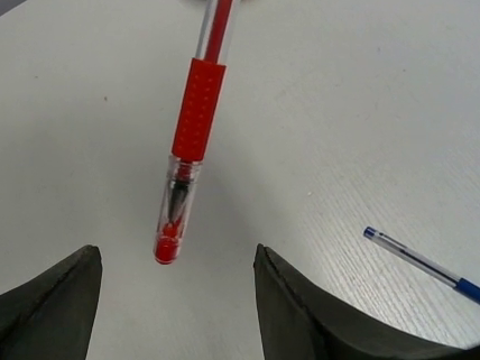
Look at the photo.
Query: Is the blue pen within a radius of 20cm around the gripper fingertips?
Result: no
